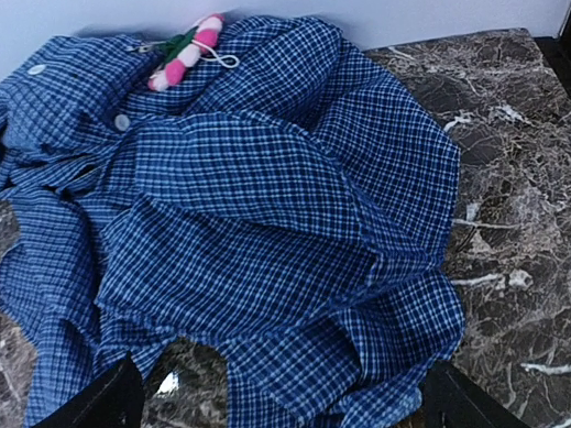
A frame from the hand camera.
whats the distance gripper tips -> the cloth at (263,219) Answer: 146 mm
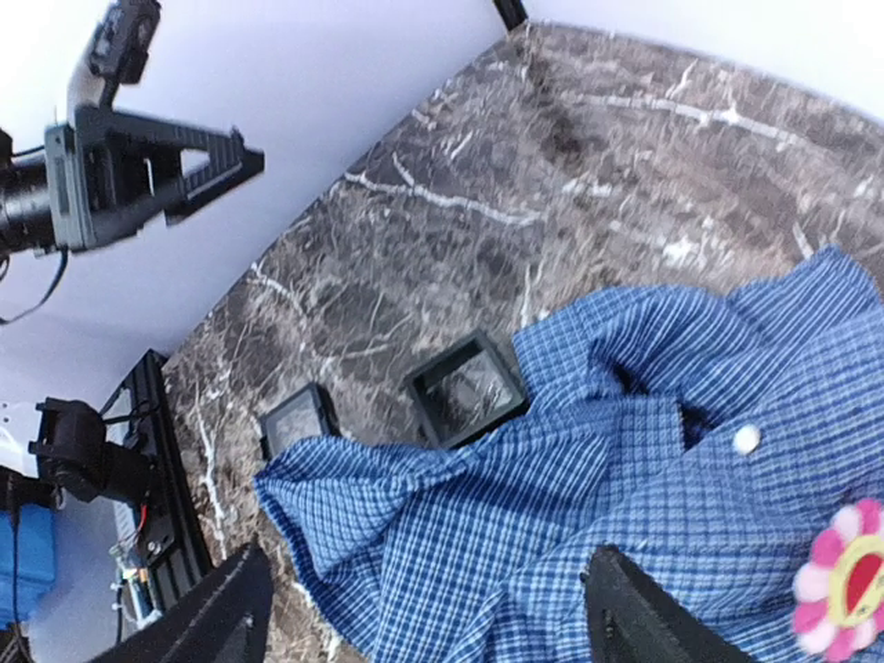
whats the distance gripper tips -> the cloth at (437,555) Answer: 125 mm
